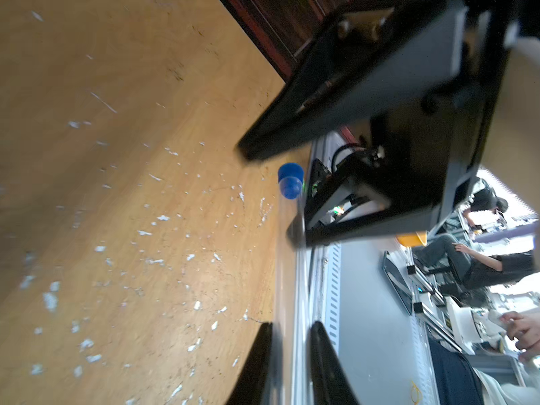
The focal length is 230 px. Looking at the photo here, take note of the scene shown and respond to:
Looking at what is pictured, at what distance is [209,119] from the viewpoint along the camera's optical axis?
1.191 ft

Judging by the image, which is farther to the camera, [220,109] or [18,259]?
[220,109]

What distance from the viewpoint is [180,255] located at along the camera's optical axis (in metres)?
0.259

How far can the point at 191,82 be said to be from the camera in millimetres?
364

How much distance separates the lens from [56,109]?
230 mm

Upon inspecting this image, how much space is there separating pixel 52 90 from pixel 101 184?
0.305 ft

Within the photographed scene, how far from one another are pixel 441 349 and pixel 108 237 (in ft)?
2.936

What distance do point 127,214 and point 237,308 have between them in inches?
6.21

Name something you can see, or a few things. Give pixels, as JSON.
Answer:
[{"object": "tube", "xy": [287, 280]}, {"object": "blue stopper", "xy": [289, 183]}]

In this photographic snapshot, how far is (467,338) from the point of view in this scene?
708 mm

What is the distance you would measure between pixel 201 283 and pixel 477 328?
0.918m

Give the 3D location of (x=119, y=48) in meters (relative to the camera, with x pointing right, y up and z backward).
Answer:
(-0.183, 0.177, -0.298)

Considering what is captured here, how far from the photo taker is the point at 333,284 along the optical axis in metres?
0.425

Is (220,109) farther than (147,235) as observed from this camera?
Yes

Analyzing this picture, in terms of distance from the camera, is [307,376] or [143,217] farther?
[143,217]

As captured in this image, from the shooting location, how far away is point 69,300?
18.9 centimetres

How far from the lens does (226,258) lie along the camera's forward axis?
29.7 cm

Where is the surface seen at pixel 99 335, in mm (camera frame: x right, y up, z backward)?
(-137, -101, -194)
